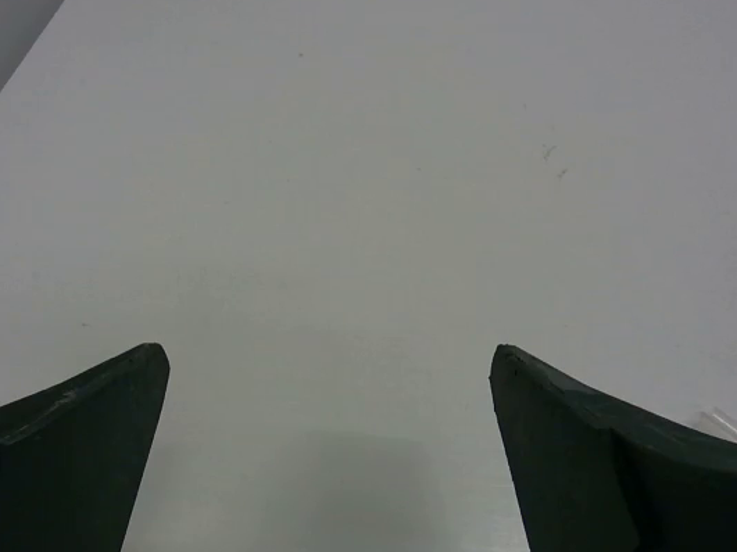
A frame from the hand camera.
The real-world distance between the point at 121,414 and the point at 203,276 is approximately 15cm.
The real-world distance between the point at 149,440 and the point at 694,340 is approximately 22cm.
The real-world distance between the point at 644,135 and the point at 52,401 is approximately 32cm.
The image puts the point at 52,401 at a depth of 10cm.
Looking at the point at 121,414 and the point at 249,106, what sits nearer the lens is the point at 121,414.
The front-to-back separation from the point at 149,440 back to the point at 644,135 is 18cm.
